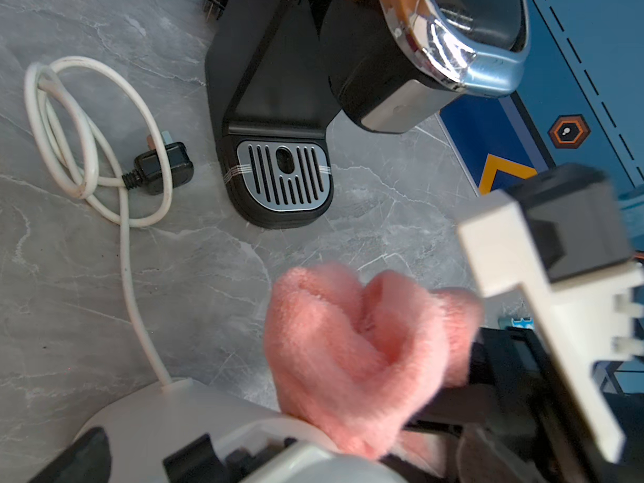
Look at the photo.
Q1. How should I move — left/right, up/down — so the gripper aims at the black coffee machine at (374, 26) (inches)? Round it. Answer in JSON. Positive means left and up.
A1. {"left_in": -2, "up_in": 4}

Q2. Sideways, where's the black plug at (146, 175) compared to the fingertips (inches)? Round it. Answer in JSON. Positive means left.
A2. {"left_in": 4}

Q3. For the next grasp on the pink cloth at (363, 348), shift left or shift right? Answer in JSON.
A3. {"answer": "right"}

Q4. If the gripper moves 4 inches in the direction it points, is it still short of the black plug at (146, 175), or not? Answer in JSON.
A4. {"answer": true}

